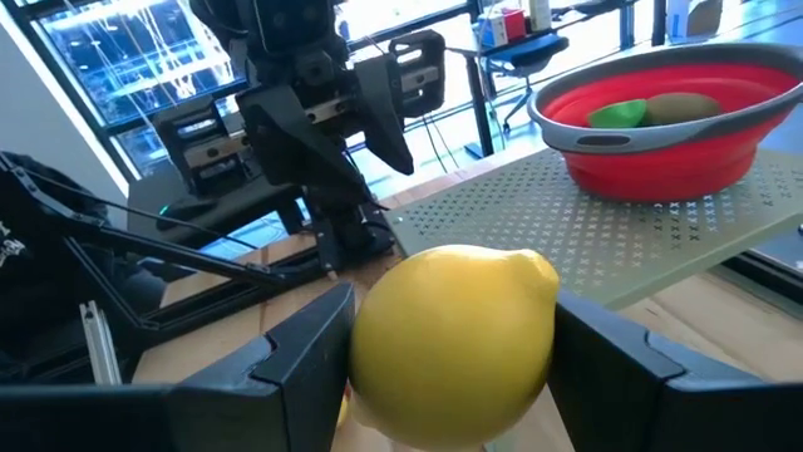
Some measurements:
From the fingertips, the distance to the yellow fruit at (456, 322) comes to 3.3 cm.
